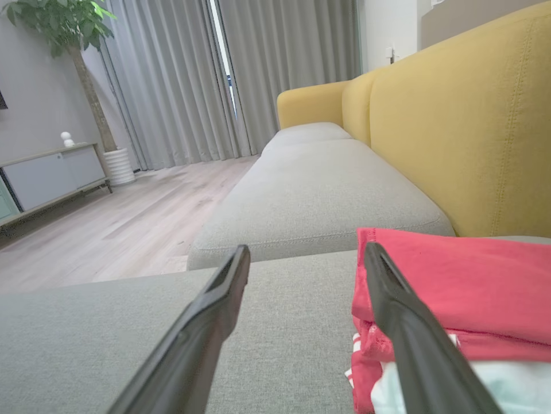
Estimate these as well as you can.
camera to the surface at (147, 179) distance pls
[metres] No need to be exact.
It's about 3.3 metres away.

How far is the TV cabinet at (10, 190) from me, looking through this camera (metres)? No need to be exact.
The TV cabinet at (10, 190) sits about 2.0 metres away.

how far away is the surface at (142, 91) from the camera in this shot
[metres] No need to be exact.
That's 3.6 metres.

What's the depth to the surface at (288, 96) (metres)? No need to be exact.
About 2.7 metres.

Is the gap between the camera and the yellow backrest at (509, 115) smaller than 0.69 metres? Write 1 for yes and 0 for no.
1

Estimate the distance between the camera and the potted plant at (78, 58). [metres] No need to be exact.
Somewhere near 2.9 metres.

Given the surface at (307, 107) and the surface at (152, 131), return the one closer to the camera.
The surface at (307, 107), by the look of it.

Checking: how far is the surface at (535, 233) from my camera right now (metres)? No need to be exact.
It's 0.4 metres away.

